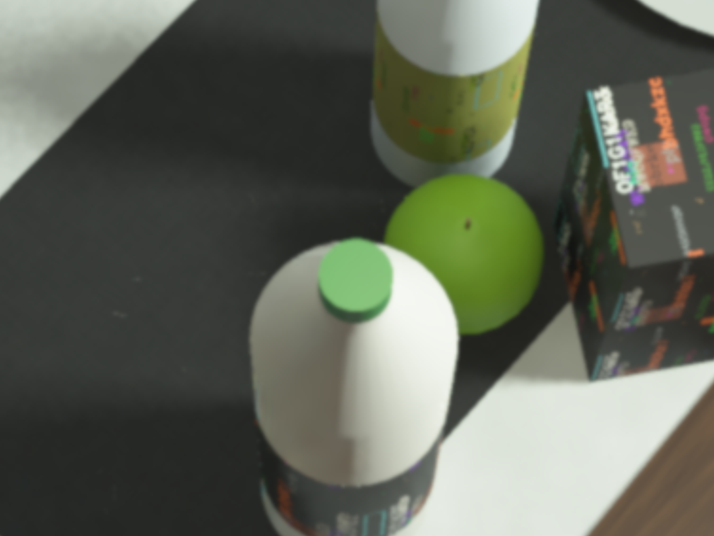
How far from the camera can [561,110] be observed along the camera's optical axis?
4.493ft

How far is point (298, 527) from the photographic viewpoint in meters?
1.237

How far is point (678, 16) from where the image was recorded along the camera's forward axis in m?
1.368

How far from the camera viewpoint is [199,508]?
1.290m

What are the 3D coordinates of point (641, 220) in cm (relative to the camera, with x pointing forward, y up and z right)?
(116.3, 2.2, 13.0)

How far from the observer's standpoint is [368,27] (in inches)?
54.52

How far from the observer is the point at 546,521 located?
1.291m

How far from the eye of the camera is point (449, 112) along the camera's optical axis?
1.253 metres

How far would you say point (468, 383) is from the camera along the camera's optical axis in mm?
1316

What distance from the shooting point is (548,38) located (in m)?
1.384
